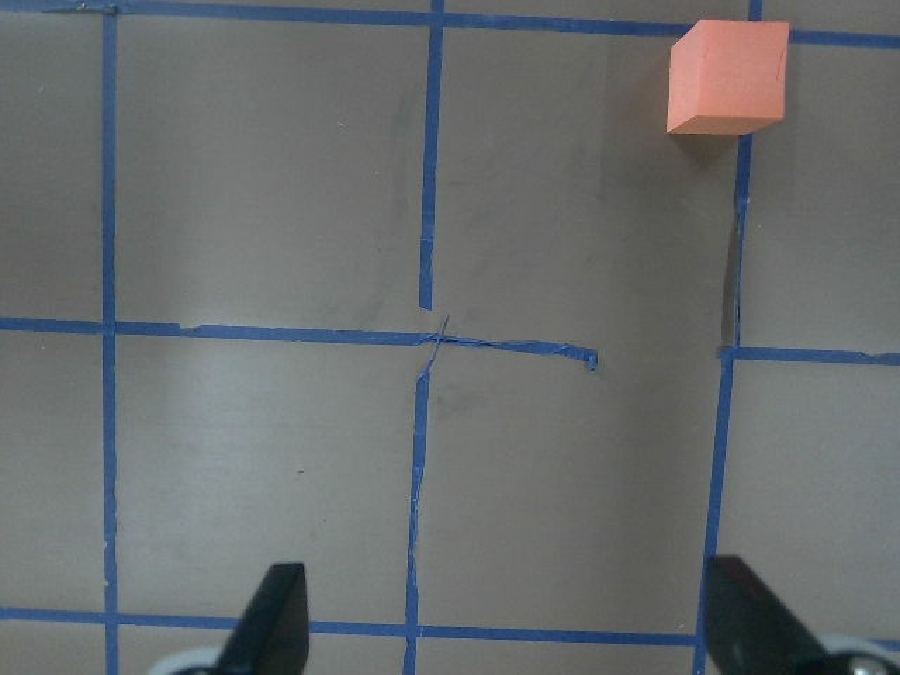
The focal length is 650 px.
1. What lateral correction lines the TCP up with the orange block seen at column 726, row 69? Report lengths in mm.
From here, 166 millimetres right.
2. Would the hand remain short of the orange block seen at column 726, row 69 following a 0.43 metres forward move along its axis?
nope
